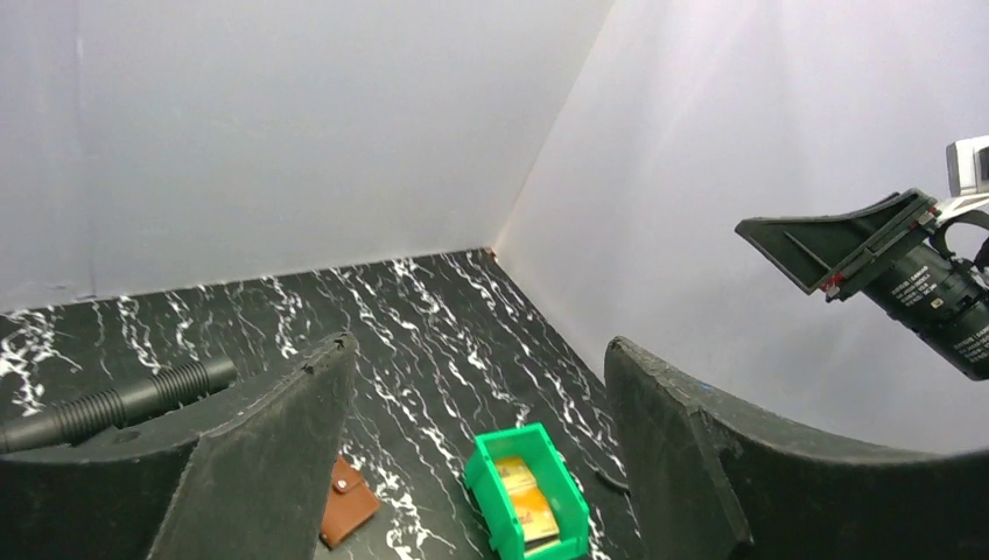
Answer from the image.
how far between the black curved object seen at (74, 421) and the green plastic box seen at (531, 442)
About 57.1 cm, straight-line.
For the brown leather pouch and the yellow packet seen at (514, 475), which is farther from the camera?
It would be the yellow packet.
